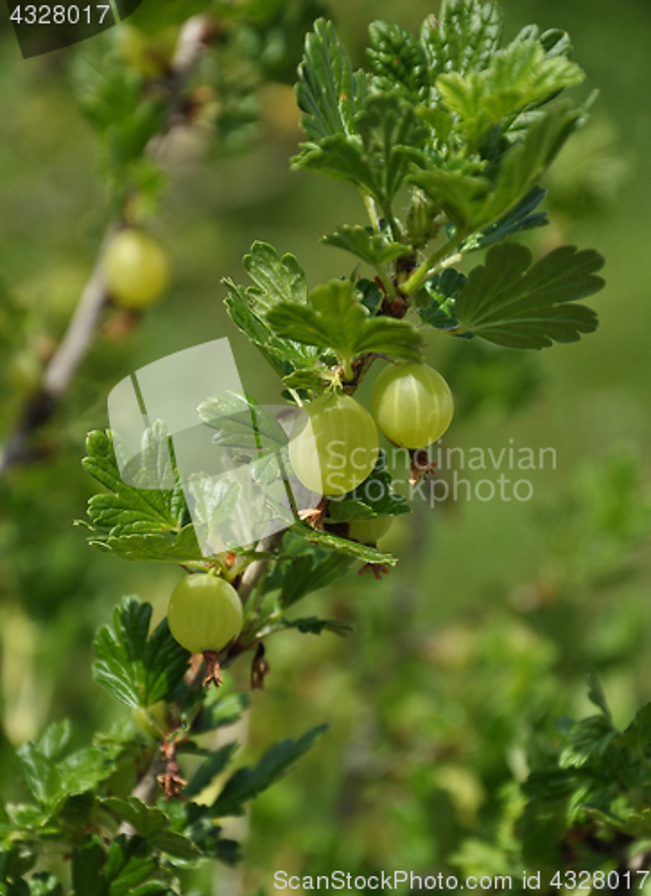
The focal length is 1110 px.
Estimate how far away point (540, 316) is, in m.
0.176
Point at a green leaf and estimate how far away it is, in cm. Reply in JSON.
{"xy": [506, 178], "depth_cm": 16.0}
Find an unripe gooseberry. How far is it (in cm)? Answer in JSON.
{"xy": [334, 445], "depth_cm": 17.0}
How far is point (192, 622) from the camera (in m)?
0.179
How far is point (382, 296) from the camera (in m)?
0.182
